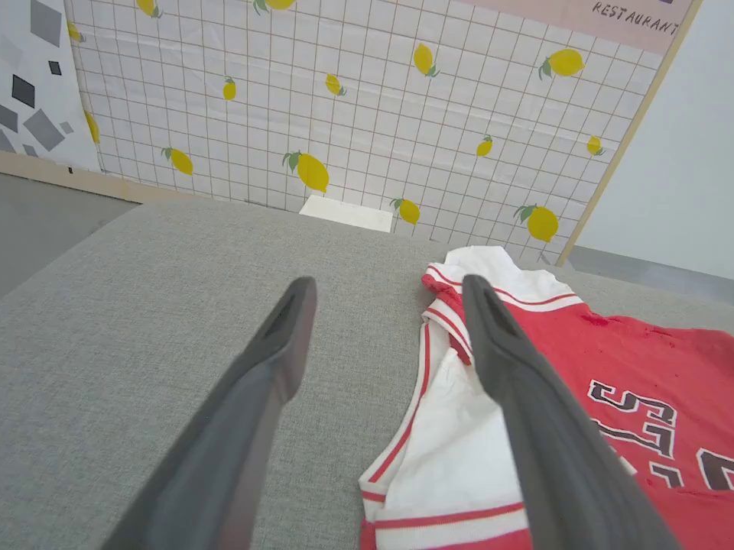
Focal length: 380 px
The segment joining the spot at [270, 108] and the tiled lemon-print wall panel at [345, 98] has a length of 0.179 m.
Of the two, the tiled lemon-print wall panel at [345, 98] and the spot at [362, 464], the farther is the tiled lemon-print wall panel at [345, 98].
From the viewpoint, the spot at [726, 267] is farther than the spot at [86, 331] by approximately 0.869 m.
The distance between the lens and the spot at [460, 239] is 0.977 m.
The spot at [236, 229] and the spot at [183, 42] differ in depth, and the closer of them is the spot at [236, 229].
